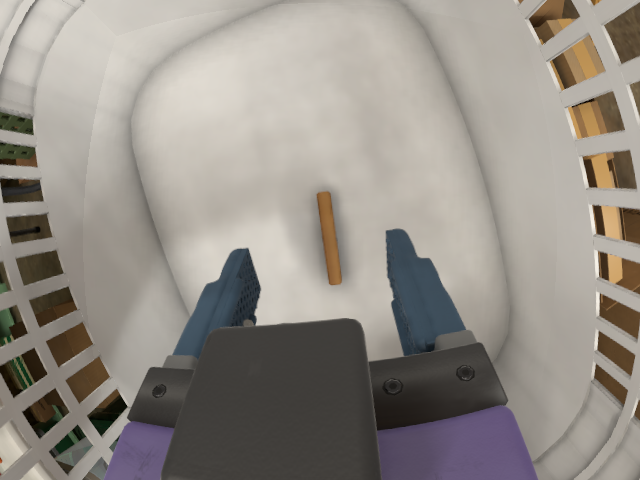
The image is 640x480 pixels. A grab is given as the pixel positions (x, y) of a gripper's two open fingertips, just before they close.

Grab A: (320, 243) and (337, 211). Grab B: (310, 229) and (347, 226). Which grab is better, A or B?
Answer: B

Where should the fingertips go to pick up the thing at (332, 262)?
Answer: [[309, 240], [350, 235]]

